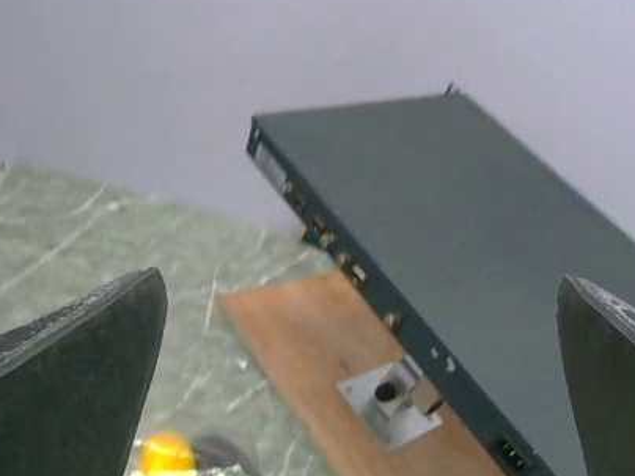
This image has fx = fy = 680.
the spot at pixel <486, 150> depth from viewpoint (m) = 0.700
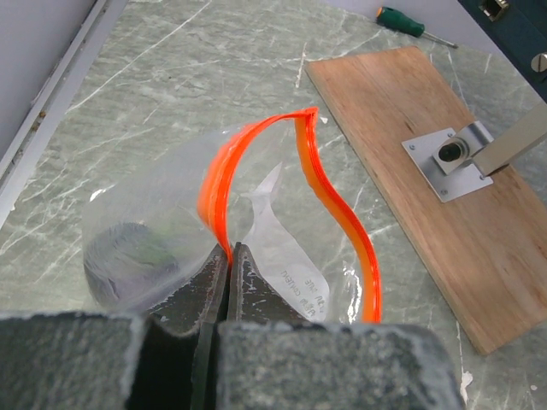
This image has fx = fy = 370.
the spot at pixel <193, 278> depth from viewpoint (m) = 0.101
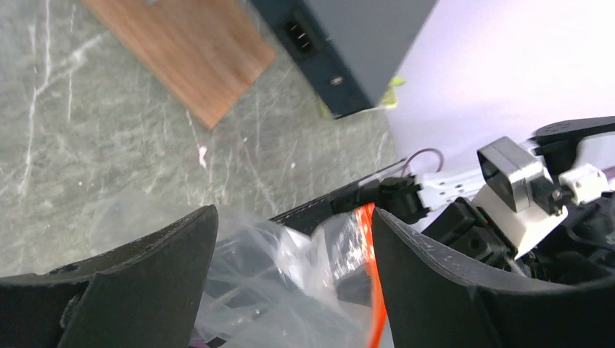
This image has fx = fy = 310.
the spot at pixel <552, 195> depth from viewpoint (m) = 0.202
